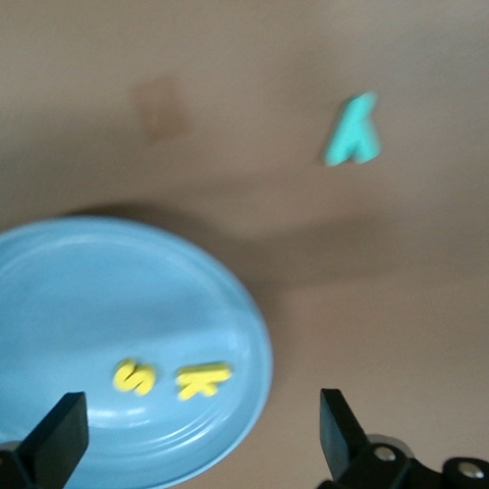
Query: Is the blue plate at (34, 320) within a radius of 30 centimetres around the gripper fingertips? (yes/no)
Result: yes
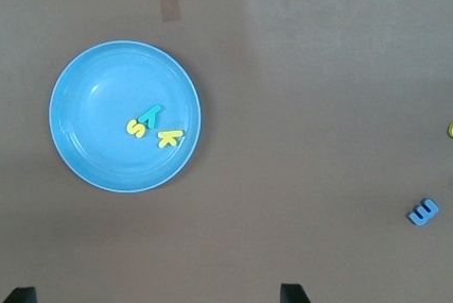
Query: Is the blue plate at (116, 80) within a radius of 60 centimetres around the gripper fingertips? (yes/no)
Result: yes
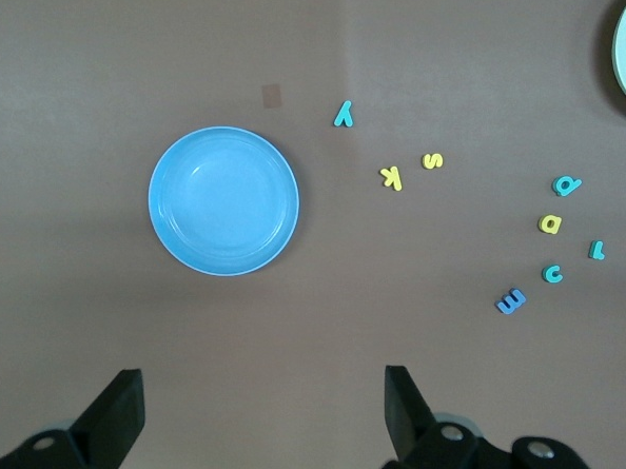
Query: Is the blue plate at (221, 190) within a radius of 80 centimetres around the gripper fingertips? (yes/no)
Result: yes
